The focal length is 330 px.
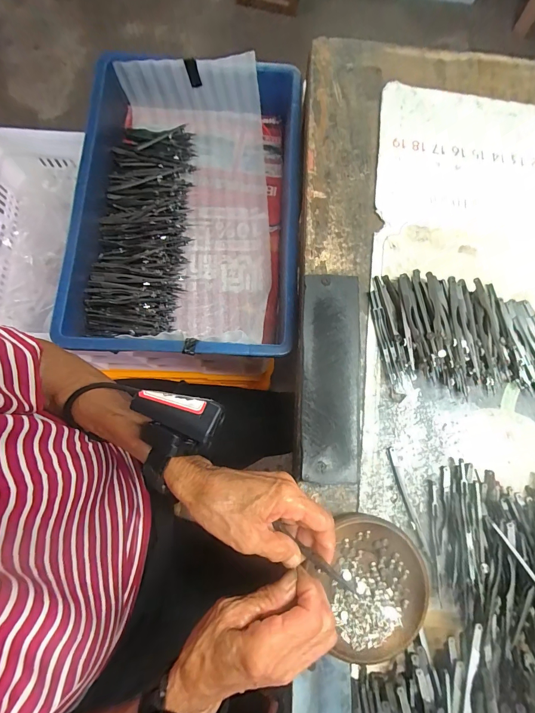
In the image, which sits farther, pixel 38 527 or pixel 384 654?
pixel 384 654

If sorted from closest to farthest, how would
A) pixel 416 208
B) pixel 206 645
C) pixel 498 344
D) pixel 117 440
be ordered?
pixel 206 645 < pixel 117 440 < pixel 498 344 < pixel 416 208

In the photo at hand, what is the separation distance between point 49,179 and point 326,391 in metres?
0.588

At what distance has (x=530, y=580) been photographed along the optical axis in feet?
0.935

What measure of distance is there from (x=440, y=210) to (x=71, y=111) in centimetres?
110.2

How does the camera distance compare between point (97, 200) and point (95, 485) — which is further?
point (97, 200)

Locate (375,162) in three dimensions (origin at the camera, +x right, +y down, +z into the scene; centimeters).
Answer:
(13.0, -23.5, 40.3)

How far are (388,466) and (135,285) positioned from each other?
14.45 inches

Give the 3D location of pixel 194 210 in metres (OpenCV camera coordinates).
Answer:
(-0.107, -0.214, 0.488)

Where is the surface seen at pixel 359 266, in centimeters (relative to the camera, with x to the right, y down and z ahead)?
(10.3, -10.1, 37.6)

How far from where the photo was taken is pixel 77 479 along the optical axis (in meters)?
0.284

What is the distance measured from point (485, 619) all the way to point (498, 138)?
52.3 cm

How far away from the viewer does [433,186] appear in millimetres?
400

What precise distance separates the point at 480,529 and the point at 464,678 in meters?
0.115

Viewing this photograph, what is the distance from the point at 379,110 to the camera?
0.408 m

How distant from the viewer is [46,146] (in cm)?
52.5

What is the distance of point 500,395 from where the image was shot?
35.3 centimetres

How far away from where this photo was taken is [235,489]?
244 millimetres

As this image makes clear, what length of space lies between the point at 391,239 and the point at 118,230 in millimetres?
353

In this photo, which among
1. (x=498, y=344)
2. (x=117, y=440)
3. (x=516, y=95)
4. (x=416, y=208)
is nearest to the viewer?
(x=117, y=440)

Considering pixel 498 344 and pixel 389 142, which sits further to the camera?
pixel 389 142

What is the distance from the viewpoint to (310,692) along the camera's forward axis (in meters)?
0.292

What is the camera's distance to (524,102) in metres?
0.434
